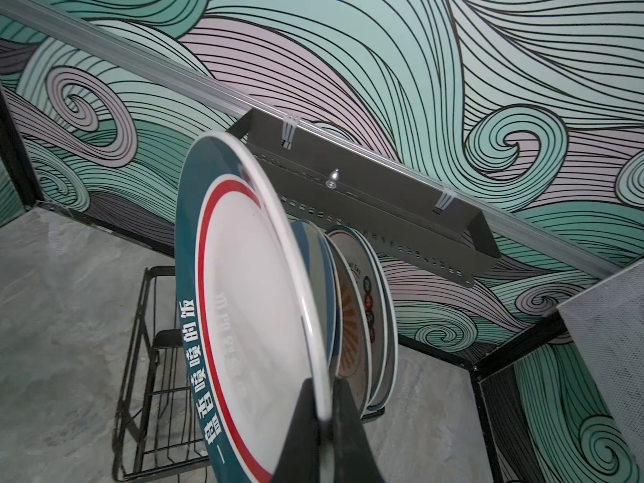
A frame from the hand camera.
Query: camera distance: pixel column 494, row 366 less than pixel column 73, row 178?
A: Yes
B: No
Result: B
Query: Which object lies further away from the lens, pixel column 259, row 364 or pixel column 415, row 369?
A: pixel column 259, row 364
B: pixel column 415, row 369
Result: B
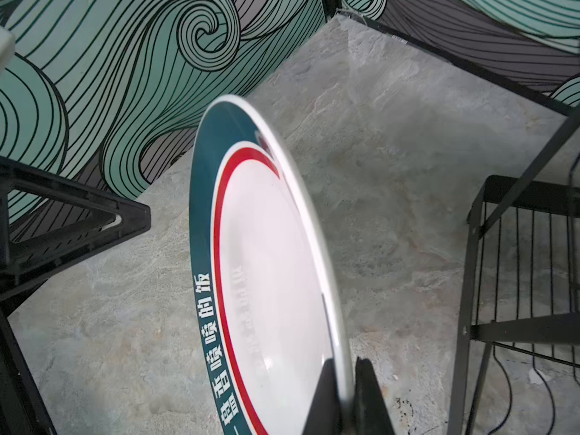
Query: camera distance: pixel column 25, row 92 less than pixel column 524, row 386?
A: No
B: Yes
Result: A
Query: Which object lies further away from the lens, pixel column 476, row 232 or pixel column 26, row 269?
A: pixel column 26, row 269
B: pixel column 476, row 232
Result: B
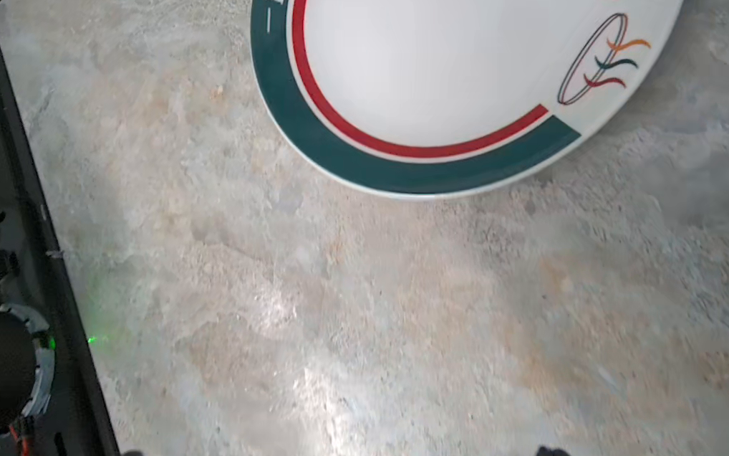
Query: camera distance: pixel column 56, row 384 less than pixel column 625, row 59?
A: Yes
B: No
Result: B
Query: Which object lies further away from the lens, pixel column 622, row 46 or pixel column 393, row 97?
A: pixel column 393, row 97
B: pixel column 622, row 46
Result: A
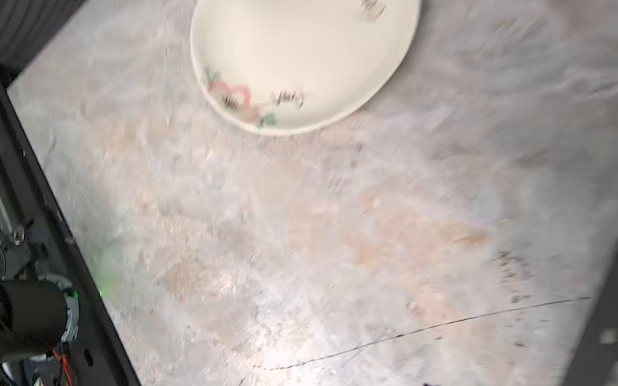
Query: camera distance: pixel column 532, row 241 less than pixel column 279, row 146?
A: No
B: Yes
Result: B
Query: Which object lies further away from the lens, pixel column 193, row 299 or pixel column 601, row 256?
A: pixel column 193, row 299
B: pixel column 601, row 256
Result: A
